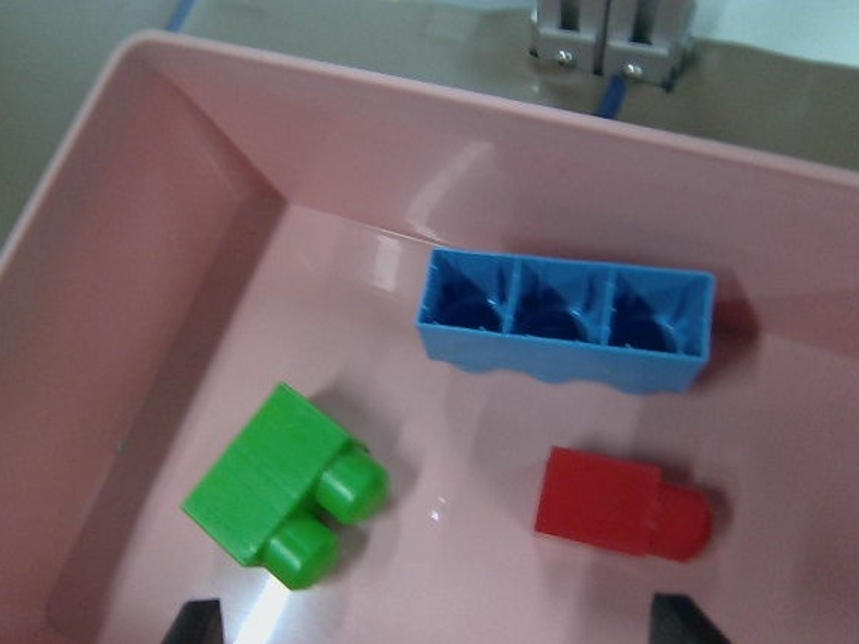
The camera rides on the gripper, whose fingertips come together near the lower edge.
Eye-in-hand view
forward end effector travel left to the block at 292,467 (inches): 4.2
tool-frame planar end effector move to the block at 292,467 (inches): left: 1.8; up: 0.2
